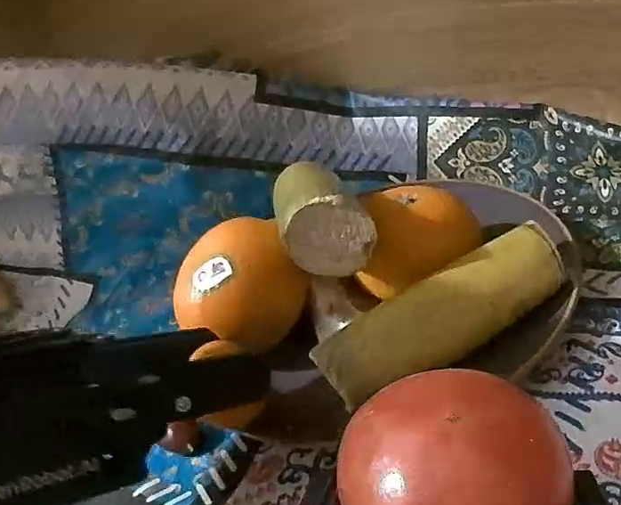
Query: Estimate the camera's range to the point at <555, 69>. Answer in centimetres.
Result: 29.8 cm
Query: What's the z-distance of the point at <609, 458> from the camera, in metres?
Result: 0.157 m
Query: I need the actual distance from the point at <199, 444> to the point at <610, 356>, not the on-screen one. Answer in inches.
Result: 7.2 in
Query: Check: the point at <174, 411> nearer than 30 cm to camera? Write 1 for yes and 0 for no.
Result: 1
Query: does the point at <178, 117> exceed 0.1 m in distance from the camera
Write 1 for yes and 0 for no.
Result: 1
